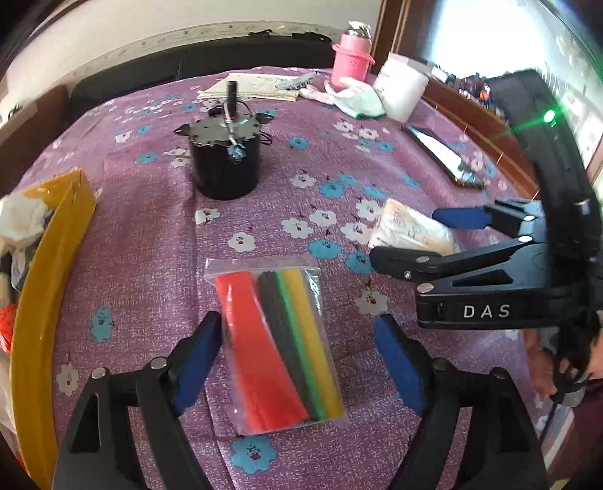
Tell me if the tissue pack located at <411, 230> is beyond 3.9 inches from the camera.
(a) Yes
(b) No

a

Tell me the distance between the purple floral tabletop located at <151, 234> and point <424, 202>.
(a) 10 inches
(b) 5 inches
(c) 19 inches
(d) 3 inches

a

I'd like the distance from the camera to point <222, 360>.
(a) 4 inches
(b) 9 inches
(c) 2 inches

a

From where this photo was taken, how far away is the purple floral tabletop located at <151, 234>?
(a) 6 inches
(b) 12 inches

a

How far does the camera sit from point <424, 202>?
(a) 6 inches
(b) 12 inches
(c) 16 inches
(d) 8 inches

d

